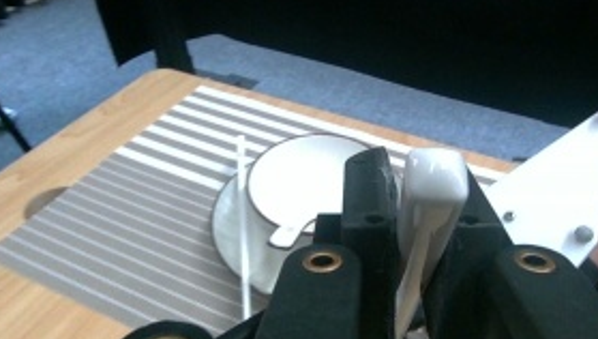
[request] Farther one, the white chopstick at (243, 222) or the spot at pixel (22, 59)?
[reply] the spot at pixel (22, 59)
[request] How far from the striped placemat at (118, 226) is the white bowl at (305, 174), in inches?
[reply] approx. 6.9in
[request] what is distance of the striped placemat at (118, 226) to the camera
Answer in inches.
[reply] approx. 17.5in
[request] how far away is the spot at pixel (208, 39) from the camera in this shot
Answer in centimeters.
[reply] approx. 190.4cm
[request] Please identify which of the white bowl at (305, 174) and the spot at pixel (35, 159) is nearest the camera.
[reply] the white bowl at (305, 174)
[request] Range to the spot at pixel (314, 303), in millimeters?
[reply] approx. 65mm
